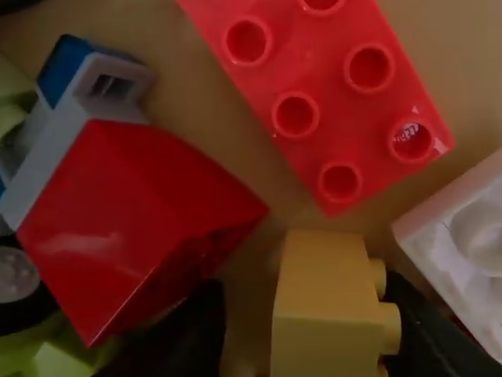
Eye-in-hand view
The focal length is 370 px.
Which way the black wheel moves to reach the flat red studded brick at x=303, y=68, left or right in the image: right.
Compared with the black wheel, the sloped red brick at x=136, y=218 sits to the right in the photo.
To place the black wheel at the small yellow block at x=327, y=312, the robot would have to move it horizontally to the right in the image.
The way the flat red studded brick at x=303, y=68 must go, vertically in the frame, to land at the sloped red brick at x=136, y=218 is down.
